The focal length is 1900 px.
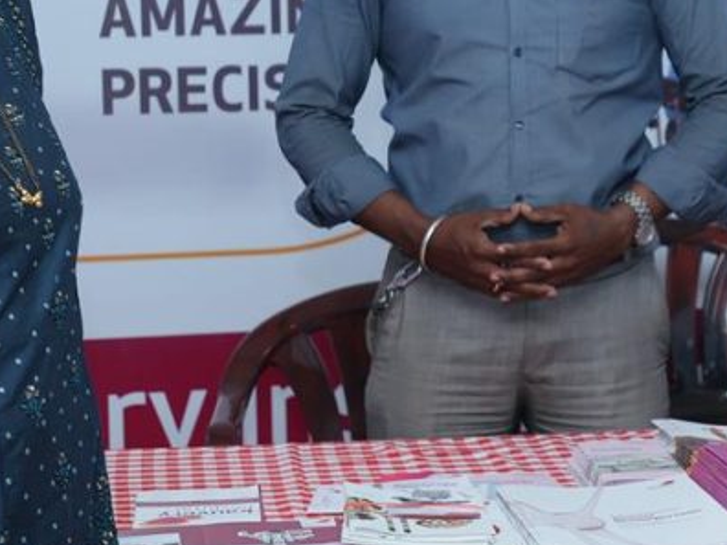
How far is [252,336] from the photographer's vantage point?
3175mm

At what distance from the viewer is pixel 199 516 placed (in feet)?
7.61

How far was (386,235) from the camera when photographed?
122 inches

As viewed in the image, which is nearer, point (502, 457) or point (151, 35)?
point (502, 457)

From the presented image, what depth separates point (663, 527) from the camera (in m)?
2.16

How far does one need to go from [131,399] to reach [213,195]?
1.50 ft

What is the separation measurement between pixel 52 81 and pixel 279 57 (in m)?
0.46

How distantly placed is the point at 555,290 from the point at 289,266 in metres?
1.17

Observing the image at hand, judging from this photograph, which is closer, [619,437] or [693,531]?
[693,531]

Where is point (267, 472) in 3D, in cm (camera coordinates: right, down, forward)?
(-13, 26, 258)

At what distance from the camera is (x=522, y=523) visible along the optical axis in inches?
87.1

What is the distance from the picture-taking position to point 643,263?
3.12 meters

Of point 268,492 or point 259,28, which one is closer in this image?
point 268,492

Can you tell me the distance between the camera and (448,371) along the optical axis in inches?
121

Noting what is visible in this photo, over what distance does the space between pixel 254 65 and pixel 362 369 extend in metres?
0.87

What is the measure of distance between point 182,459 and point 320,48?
0.82 m

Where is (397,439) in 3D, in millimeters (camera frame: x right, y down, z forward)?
(55, 263, 3045)

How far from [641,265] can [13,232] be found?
161 cm

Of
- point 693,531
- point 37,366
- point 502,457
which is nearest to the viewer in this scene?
point 37,366

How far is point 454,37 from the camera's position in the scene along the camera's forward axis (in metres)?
3.08

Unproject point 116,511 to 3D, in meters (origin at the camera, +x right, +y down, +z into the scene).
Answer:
(-0.30, 0.29, 2.39)

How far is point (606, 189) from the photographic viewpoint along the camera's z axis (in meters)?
3.08

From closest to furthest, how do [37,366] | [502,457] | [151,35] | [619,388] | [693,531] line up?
[37,366]
[693,531]
[502,457]
[619,388]
[151,35]
